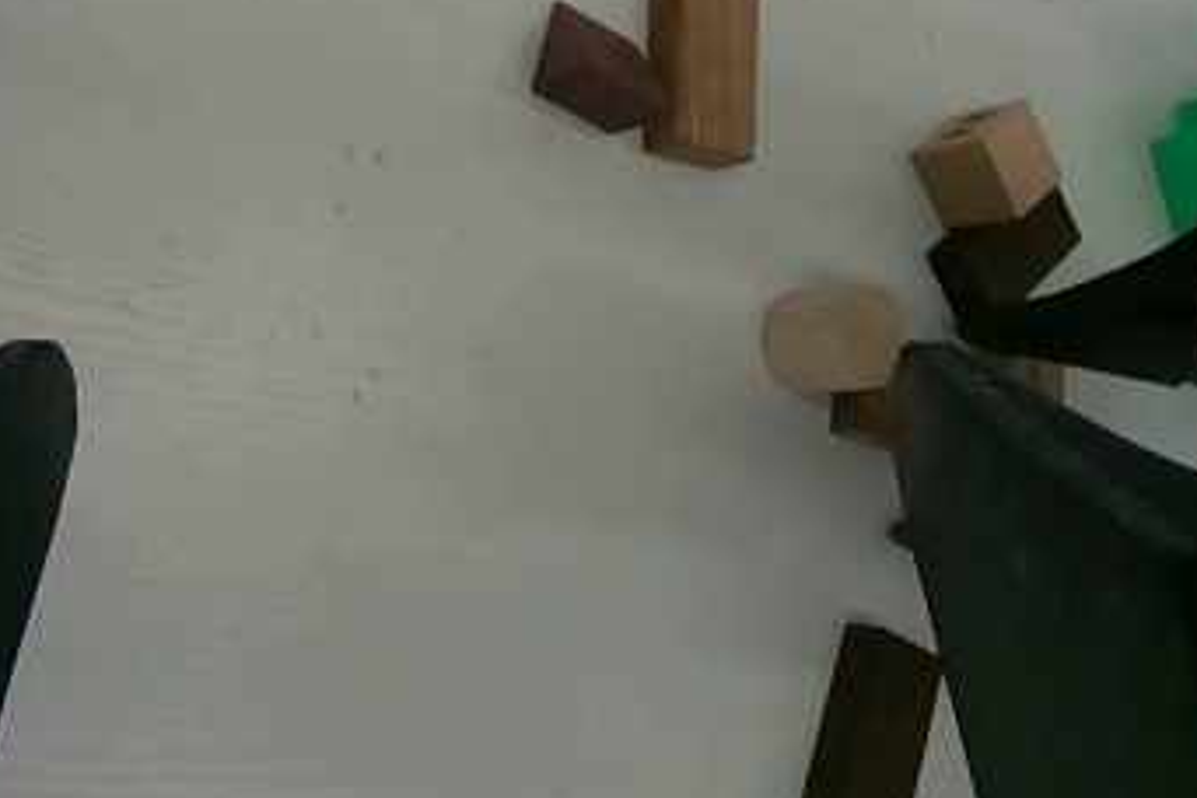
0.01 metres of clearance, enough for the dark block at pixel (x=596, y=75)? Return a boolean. false
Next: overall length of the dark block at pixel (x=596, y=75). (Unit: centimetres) 3.8 centimetres
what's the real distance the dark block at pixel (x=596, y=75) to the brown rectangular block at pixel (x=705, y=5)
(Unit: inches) 1.9 inches
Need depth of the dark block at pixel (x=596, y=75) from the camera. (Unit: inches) 14.0 inches
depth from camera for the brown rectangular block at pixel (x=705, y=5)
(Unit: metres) 0.385 metres
